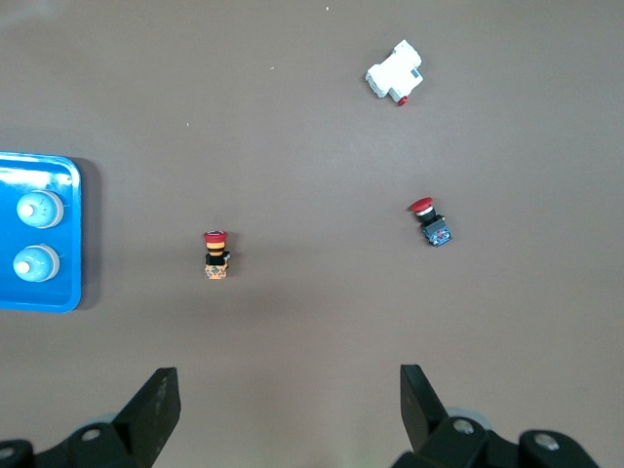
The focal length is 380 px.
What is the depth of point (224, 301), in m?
0.660
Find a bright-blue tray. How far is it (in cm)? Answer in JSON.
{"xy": [24, 173], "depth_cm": 63.2}
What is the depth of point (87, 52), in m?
0.609
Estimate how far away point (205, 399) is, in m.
0.685
